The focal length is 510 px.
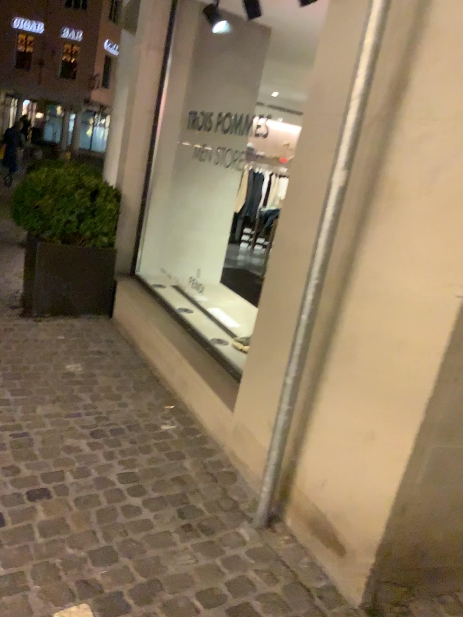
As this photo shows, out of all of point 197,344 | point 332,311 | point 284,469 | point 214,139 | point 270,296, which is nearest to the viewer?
point 332,311

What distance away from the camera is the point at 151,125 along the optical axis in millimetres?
4211

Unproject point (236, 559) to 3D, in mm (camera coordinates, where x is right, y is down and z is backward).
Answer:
(20, 904, -1783)

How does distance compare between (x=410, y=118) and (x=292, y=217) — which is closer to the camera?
(x=410, y=118)

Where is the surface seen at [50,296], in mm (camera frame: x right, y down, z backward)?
(-1392, -41, -3926)

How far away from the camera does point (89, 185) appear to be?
398 centimetres

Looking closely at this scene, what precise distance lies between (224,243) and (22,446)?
9.33 feet

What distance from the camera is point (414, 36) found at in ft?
5.20

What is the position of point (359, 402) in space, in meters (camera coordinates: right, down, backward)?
(0.43, 0.34, -1.71)

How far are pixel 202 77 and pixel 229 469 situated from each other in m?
3.29

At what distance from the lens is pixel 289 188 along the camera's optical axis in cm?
211

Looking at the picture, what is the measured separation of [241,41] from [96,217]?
1929mm

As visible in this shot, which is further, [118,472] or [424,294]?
[118,472]

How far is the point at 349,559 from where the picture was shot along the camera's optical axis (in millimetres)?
1712

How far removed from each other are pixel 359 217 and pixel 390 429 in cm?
72

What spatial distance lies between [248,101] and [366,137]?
10.1 ft

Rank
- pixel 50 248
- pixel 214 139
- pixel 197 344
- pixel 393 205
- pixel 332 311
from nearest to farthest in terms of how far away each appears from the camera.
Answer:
pixel 393 205 < pixel 332 311 < pixel 197 344 < pixel 50 248 < pixel 214 139

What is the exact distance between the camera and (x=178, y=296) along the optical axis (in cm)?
418

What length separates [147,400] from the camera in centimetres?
292

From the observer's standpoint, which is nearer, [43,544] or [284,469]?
[43,544]

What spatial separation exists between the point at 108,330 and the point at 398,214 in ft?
9.21

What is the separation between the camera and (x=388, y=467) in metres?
1.59

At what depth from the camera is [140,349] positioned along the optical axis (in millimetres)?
3586
